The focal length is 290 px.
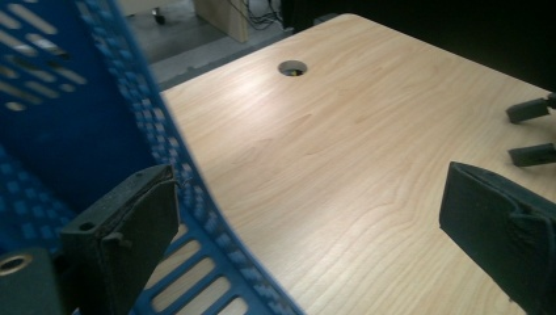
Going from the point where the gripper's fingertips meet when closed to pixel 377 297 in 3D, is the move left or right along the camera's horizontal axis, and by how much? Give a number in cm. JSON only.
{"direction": "right", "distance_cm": 7.5}

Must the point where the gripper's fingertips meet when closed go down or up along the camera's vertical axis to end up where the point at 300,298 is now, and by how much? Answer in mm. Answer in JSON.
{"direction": "down", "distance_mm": 114}

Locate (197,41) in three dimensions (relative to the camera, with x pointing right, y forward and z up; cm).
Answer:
(-51.7, 180.4, 74.0)

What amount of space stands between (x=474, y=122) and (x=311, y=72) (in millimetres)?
246

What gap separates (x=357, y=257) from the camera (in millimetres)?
266

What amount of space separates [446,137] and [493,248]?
345mm

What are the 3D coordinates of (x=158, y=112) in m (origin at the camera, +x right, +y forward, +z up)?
(-0.067, 0.158, 0.025)

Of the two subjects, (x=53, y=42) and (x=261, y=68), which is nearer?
(x=53, y=42)

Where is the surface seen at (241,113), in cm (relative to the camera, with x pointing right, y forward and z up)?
(-5.2, 40.1, 6.2)

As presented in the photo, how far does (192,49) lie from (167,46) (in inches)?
6.44

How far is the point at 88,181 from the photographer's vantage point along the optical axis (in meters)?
0.252

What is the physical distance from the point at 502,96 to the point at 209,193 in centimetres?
47.2

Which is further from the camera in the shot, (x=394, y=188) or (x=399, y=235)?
(x=394, y=188)

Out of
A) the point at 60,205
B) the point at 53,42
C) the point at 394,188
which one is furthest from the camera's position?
the point at 394,188

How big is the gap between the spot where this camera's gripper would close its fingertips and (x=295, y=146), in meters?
0.247

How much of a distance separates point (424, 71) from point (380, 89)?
0.098 metres

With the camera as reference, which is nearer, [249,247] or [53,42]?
[53,42]

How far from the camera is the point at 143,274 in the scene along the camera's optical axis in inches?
2.82

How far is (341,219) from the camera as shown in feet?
0.957

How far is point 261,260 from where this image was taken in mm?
265

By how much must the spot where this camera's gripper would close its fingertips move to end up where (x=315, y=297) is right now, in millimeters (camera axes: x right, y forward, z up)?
(22, 130, -113)

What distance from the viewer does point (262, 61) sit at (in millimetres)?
489

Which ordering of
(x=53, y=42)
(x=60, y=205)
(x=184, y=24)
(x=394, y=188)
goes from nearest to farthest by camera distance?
(x=53, y=42)
(x=60, y=205)
(x=394, y=188)
(x=184, y=24)

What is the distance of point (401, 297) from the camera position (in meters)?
0.243

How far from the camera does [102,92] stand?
0.219m

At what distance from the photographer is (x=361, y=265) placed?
26.1cm

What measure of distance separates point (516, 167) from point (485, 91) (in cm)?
15.5
